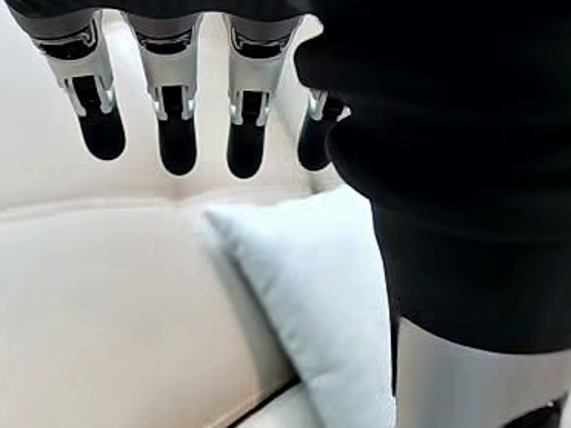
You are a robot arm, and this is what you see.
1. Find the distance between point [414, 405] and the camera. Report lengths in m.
0.078 metres.
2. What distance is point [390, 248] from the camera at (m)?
0.070 metres.
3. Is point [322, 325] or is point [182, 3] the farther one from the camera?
Point [322, 325].
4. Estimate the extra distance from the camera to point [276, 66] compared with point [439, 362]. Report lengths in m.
0.082 metres.
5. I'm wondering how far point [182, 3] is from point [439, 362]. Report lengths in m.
0.074 metres.
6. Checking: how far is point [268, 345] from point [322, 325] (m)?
0.067 metres.
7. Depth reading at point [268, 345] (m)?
0.407 metres.
